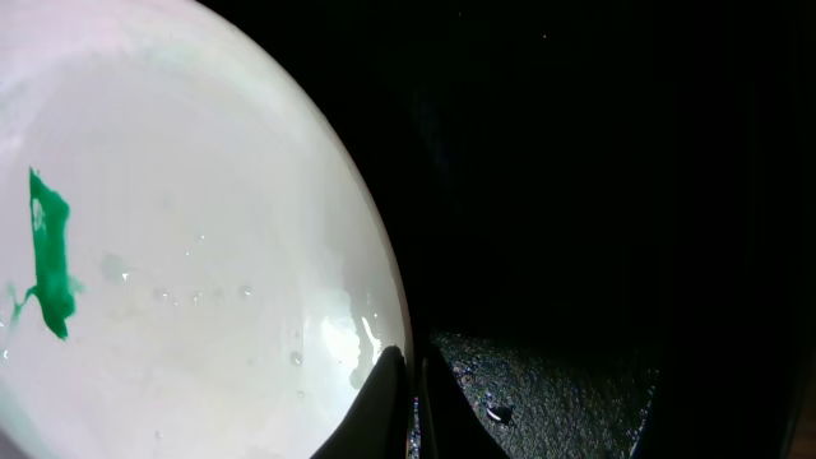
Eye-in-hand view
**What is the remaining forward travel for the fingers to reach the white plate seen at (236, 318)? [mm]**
28 millimeters.

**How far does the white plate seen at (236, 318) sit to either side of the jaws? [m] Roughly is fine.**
Left by 0.05 meters.

